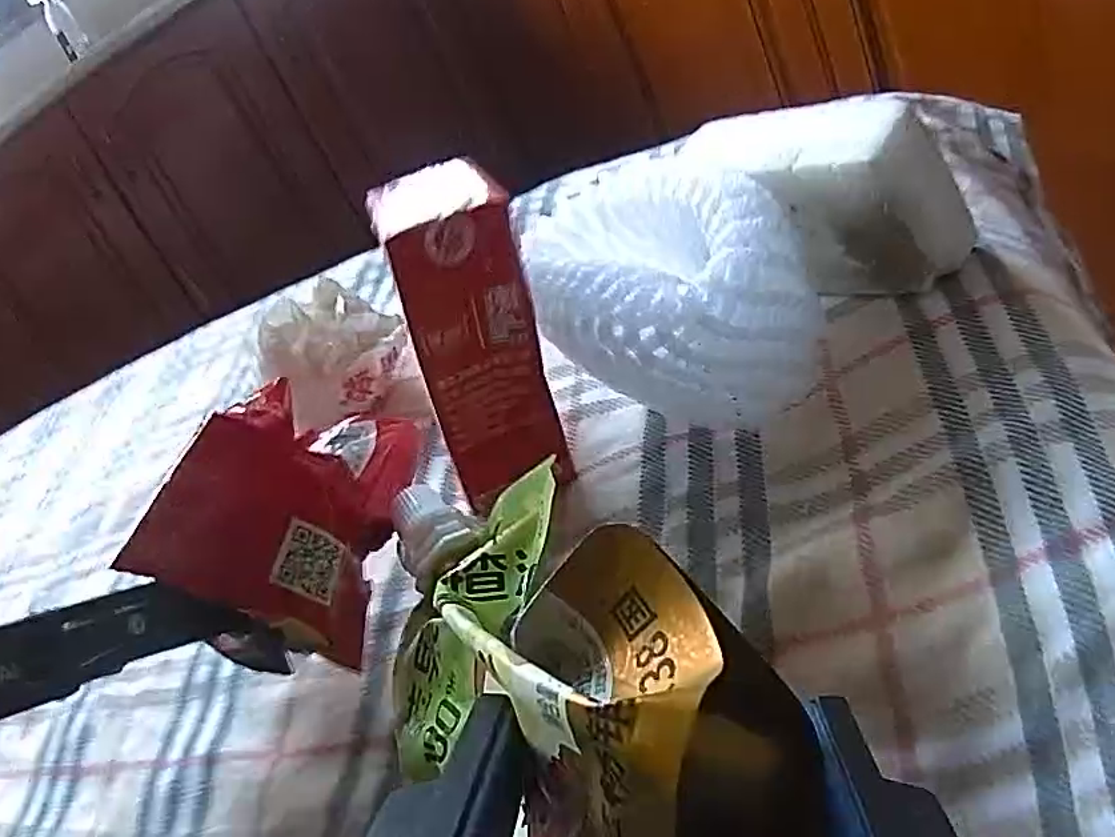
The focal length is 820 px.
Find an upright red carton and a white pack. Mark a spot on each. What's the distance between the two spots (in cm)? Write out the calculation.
Upright red carton: pixel (485, 349), depth ≈ 19.9 cm
White pack: pixel (891, 189), depth ≈ 18.5 cm
Difference in the image plane ≈ 10.7 cm
Depth difference = 19.9 − 18.5 = 1.4 cm
Distance = √(difference in the image plane² + depth difference²) = √(10.7² + 1.4²) = 10.8 cm
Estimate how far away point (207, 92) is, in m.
1.15
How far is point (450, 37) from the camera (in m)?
1.33
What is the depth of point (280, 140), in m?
1.26
